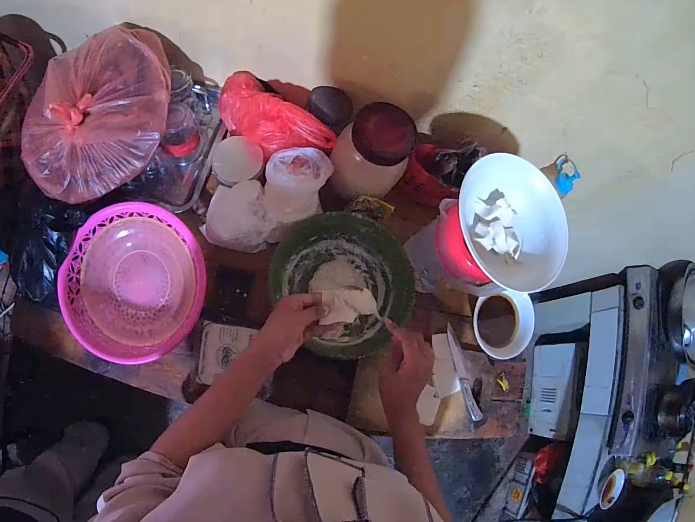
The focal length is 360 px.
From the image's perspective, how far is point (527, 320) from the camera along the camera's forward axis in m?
0.684

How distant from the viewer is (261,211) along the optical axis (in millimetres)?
572

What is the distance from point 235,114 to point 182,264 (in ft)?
0.886

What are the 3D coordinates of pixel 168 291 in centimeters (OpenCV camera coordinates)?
(-31.1, 5.9, 57.4)

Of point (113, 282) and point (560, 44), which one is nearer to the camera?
point (560, 44)

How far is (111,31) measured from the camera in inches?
17.24

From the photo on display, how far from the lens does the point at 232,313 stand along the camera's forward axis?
0.597m

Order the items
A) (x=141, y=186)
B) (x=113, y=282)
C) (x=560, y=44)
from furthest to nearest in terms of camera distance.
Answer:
(x=141, y=186) → (x=113, y=282) → (x=560, y=44)

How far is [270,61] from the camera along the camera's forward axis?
0.572 metres

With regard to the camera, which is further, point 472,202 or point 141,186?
point 141,186

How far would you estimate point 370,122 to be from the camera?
1.749 ft

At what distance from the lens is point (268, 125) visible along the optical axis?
0.528 metres

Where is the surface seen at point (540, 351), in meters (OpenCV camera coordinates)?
(0.959, 0.463, 1.572)

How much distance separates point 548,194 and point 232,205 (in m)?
0.479

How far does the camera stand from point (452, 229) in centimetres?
49.5

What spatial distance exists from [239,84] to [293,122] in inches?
5.82

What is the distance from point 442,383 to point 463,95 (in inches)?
20.85

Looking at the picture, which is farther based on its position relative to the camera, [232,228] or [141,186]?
[141,186]

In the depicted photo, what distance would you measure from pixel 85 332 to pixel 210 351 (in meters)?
0.217

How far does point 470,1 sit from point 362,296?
1.425ft

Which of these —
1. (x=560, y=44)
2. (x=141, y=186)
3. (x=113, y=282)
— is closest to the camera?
(x=560, y=44)

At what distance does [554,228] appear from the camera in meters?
0.470

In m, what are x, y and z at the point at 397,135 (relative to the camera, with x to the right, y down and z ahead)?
(0.080, -0.194, 0.539)
